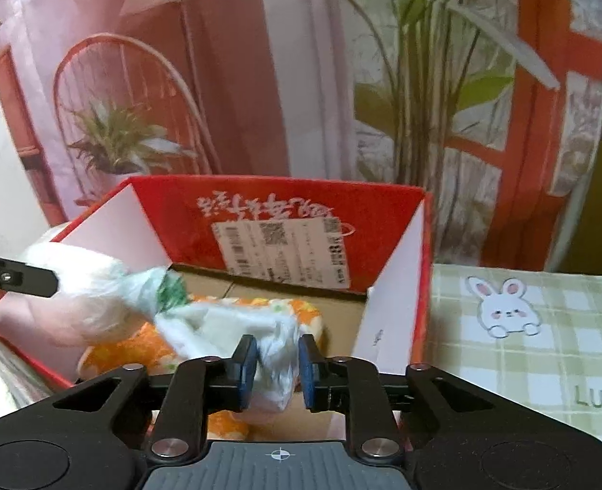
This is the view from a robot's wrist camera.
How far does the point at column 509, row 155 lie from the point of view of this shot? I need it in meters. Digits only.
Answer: 0.360
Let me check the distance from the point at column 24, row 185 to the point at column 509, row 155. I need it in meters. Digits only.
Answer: 1.274
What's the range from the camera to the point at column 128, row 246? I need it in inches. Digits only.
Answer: 14.0
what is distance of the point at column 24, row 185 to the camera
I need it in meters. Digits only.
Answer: 0.904
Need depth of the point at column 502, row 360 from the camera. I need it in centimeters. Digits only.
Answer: 27.4
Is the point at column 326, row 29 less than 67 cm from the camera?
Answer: yes
